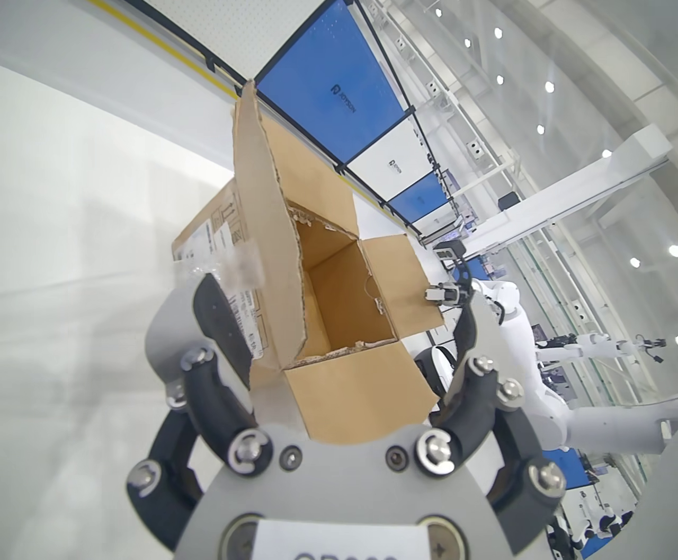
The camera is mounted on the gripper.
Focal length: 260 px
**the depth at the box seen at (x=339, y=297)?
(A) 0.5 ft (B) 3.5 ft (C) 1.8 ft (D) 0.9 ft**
(C) 1.8 ft

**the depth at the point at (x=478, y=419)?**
0.2 ft

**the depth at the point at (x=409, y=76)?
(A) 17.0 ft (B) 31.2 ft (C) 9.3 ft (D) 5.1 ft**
(A) 17.0 ft

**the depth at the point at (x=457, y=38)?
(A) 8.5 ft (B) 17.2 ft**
(B) 17.2 ft

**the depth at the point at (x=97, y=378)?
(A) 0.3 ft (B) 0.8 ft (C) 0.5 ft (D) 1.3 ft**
(B) 0.8 ft

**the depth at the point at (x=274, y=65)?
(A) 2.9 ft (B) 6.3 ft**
(B) 6.3 ft

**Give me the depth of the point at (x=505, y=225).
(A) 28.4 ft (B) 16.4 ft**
(B) 16.4 ft

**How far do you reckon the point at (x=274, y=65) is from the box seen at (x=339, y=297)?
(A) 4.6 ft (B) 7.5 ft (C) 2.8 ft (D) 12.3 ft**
(B) 7.5 ft

